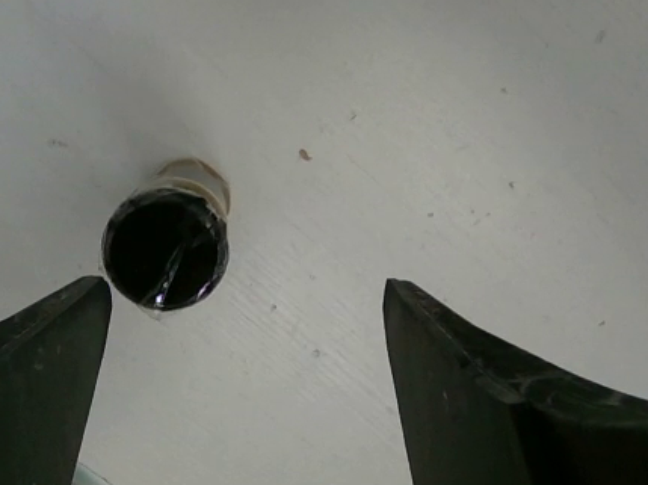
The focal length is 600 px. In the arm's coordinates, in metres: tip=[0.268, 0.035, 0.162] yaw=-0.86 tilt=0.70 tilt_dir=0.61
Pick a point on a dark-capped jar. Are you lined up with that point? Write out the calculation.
Dark-capped jar: at (166, 250)
Where the gripper would land if lowered straight down: (237, 247)
Error right in the image ≈ -0.023 m
Error up in the image ≈ 0.001 m
Image right, in the arm's axes = (cos(yaw), sin(yaw)) = (cos(-0.86), sin(-0.86)) = (0.652, -0.758)
Image up, in the arm's axes = (-sin(yaw), cos(yaw)) = (0.758, 0.652)
Move = error right × image right + error up × image up = -0.023 × (0.652, -0.758) + 0.001 × (0.758, 0.652) = (-0.014, 0.018) m
Target = tip + move = (0.268, 0.035) + (-0.014, 0.018) = (0.254, 0.053) m
Distance to move = √((-0.014)² + 0.018²) = 0.023 m
Lined up (within 0.02 m)? 0.023 ≥ 0.02, so no
